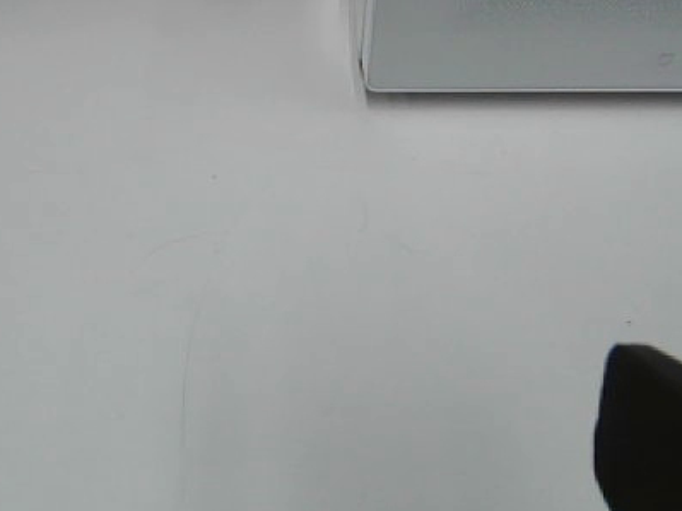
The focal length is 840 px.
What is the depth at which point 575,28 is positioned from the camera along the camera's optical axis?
18.81 inches

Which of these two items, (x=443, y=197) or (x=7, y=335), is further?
(x=443, y=197)

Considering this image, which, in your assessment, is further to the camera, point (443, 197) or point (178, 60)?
point (178, 60)

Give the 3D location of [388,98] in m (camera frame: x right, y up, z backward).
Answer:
(0.030, 0.099, -0.530)

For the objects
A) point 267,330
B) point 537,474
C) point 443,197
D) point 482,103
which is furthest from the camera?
point 482,103

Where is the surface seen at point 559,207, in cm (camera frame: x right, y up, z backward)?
(11.9, 2.6, -47.3)

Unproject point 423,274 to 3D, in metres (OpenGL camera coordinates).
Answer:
(0.042, -0.010, -0.441)

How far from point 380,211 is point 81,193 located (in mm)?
169

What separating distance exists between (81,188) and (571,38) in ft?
0.948

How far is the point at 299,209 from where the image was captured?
46.8cm

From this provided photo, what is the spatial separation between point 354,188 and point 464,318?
0.338ft

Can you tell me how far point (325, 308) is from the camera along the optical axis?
0.424 metres

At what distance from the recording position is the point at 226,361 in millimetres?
401

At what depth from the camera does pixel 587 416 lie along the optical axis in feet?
1.289

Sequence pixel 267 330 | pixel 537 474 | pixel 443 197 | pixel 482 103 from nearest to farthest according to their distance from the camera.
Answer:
1. pixel 537 474
2. pixel 267 330
3. pixel 443 197
4. pixel 482 103

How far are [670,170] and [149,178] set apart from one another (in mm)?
296

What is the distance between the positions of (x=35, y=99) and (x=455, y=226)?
0.275 m

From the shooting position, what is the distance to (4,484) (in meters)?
0.356

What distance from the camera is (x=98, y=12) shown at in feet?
1.911

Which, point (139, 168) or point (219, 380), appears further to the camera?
point (139, 168)

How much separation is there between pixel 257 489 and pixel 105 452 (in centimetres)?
7.0

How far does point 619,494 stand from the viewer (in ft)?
0.398

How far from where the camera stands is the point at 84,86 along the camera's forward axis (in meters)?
0.531
